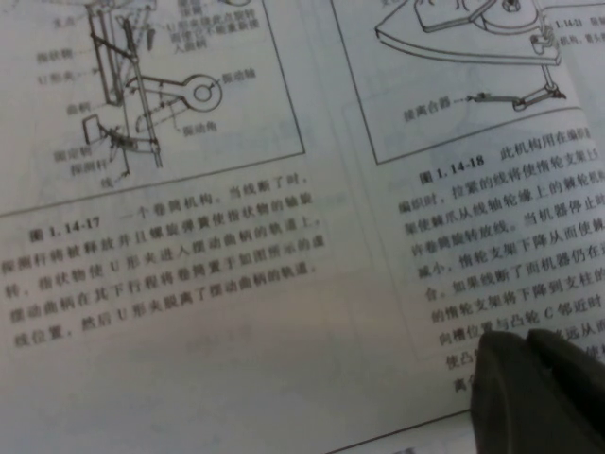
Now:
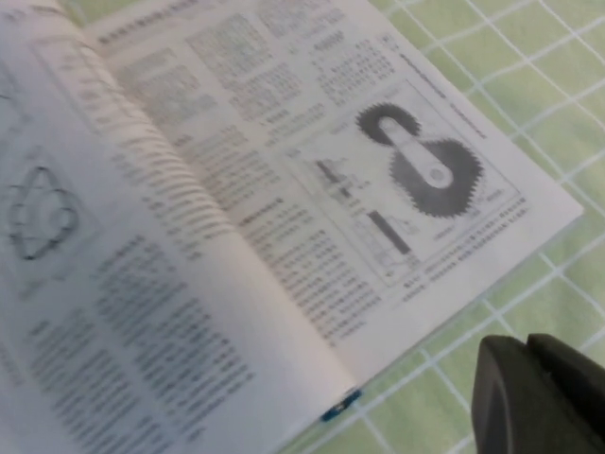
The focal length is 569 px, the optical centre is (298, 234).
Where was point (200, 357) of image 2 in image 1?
out of view
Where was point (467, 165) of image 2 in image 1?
out of view
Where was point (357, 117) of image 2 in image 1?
out of view
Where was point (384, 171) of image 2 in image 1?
out of view
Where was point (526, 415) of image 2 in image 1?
on the gripper
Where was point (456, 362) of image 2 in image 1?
out of view
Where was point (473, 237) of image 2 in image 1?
out of view
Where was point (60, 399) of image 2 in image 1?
out of view
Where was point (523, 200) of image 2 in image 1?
out of view
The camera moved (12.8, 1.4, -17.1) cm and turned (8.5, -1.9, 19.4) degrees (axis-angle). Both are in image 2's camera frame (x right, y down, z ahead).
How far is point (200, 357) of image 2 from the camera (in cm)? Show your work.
Same point in image 1: out of view, so can't triangulate
Estimated depth ≈ 27.1 cm
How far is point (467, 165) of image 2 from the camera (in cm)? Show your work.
Same point in image 1: out of view, so can't triangulate
Estimated depth ≈ 35.1 cm
